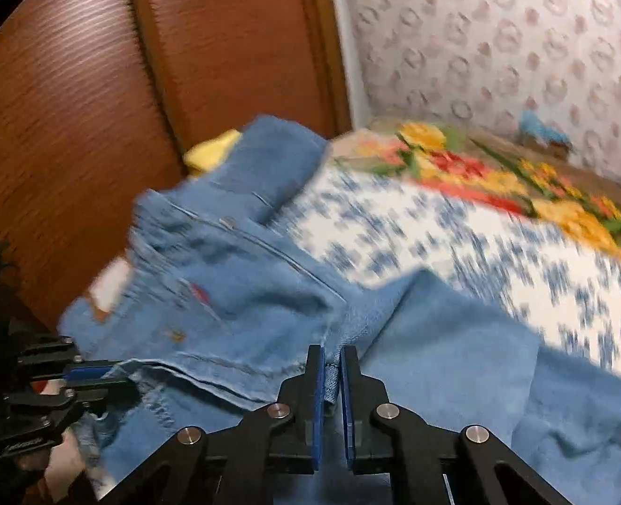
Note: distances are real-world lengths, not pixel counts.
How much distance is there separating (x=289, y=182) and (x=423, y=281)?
236 mm

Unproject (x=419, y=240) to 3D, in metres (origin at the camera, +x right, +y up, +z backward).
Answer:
(0.111, 0.014, -0.295)

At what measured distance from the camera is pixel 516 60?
1.190m

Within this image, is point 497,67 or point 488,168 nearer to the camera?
point 488,168

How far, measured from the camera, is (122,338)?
0.195 m

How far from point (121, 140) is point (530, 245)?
92.1 centimetres

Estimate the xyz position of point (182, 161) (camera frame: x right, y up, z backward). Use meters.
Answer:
(-0.402, 0.293, -0.858)

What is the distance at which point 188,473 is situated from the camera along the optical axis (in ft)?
0.171

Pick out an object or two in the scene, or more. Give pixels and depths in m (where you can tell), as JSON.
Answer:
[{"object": "bright flowered blanket", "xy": [498, 181], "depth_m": 0.862}, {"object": "blue-floral sheet", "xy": [522, 280], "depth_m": 0.230}, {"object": "brown slatted wardrobe", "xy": [75, 101]}]

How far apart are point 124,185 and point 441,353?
0.872 m

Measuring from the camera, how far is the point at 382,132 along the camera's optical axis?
122.8cm

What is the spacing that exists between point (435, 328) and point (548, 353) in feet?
0.329

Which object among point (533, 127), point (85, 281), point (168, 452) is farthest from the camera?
point (533, 127)

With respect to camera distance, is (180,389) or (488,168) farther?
(488,168)

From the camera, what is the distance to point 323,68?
1.159 m

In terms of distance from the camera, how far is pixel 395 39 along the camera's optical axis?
1631 millimetres

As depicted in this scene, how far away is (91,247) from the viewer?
0.695 meters

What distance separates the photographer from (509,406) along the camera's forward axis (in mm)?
136
